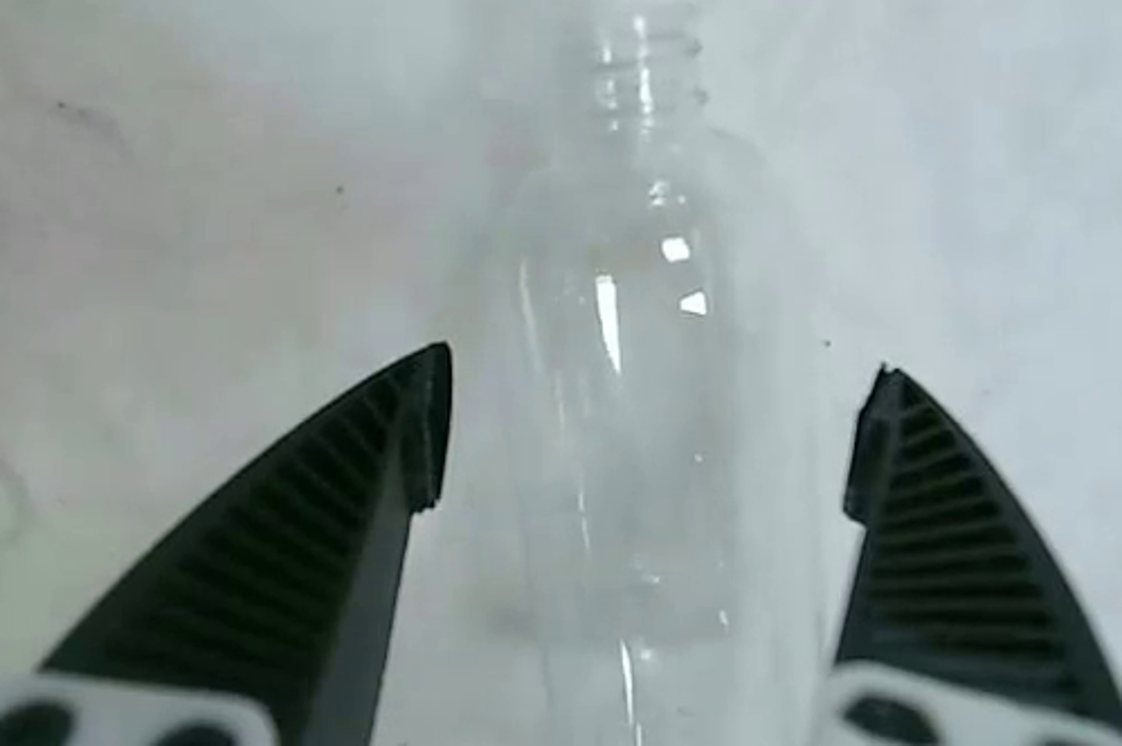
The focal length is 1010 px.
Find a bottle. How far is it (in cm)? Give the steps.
Position in the image: (641, 302)
Edges: (503, 428), (796, 405)
Span in the image = √((796 − 503)² + (428 − 405)²) = 294 px
Real span ≈ 4.9 cm
Depth = focal length × real span ÷ span in the image = 1010 × 4.9 ÷ 294 = 16.8 cm
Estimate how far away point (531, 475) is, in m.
0.172
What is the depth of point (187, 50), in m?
0.157
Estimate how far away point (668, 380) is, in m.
0.165
